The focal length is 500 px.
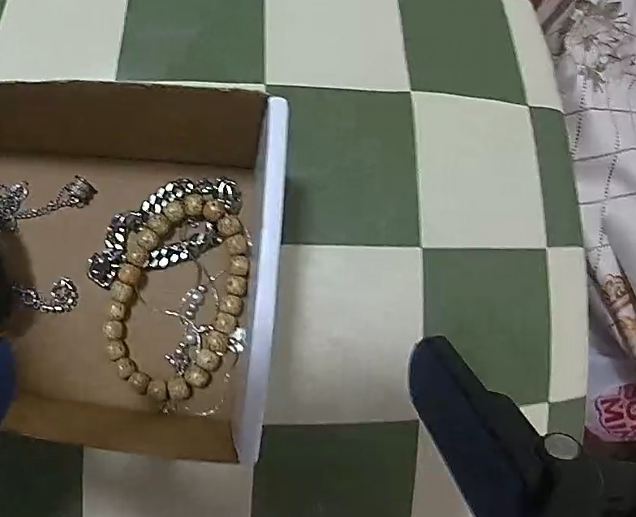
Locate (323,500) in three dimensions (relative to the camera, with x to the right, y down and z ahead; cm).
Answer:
(0.7, 11.1, 21.2)

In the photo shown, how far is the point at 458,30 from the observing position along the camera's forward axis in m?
0.263

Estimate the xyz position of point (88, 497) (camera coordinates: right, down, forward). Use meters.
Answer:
(-0.097, 0.113, 0.193)

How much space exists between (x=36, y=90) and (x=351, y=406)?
0.185m

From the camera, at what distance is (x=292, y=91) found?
239 millimetres

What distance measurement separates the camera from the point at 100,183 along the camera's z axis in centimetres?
21.3

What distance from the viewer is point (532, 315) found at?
24.4cm

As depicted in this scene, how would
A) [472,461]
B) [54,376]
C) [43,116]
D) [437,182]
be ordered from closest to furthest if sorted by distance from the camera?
[472,461] < [43,116] < [54,376] < [437,182]

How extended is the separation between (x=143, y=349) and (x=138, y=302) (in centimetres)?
2.1

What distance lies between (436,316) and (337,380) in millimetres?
55

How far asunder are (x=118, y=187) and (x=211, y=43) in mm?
90

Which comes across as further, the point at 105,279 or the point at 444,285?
the point at 444,285

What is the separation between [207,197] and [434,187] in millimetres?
111

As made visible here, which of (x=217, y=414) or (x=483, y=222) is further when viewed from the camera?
(x=483, y=222)

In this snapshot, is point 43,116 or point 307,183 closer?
point 43,116

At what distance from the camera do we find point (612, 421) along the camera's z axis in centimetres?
56.1

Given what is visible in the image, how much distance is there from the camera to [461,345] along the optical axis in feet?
0.769

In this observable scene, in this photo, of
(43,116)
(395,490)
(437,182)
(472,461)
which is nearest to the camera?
(472,461)

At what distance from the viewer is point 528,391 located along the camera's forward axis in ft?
0.780

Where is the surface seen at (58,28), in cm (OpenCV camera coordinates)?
(-13.6, -12.4, 22.2)

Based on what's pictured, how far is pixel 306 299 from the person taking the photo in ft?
0.736

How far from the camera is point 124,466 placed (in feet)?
0.652

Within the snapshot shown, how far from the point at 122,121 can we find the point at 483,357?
0.197 meters
